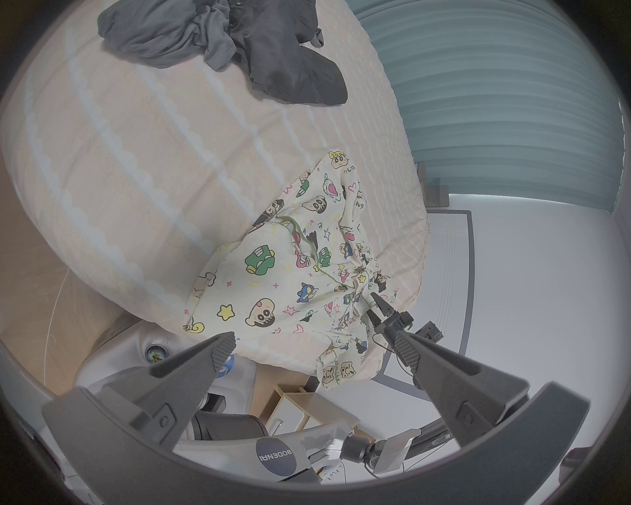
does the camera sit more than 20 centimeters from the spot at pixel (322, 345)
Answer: yes
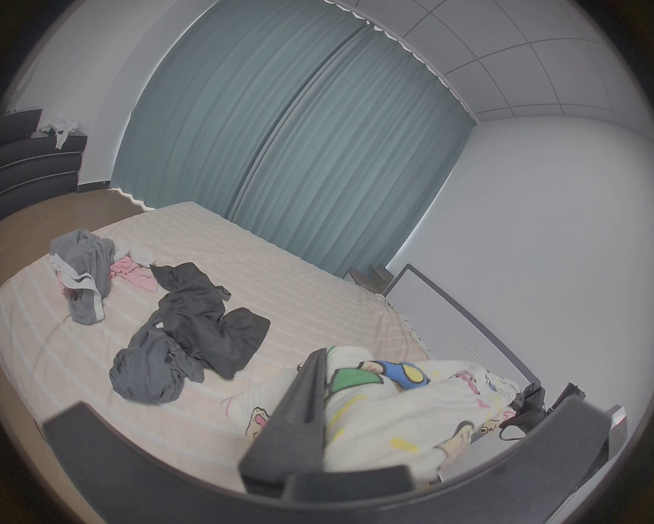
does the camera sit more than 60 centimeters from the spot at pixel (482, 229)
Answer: yes
